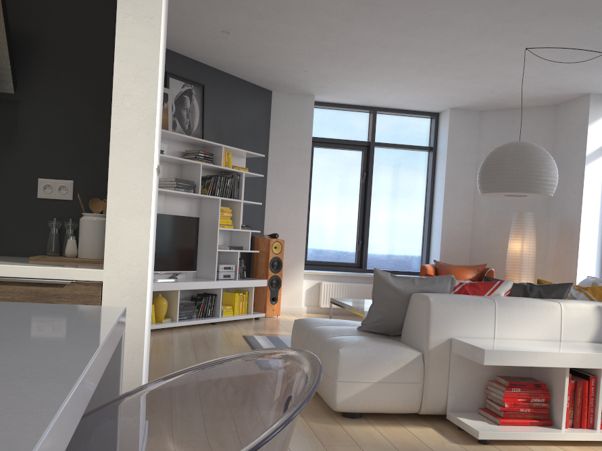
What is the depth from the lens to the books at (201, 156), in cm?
676.7
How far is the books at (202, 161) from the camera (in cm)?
676.8
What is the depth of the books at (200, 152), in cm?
677.1
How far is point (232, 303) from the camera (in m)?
7.197
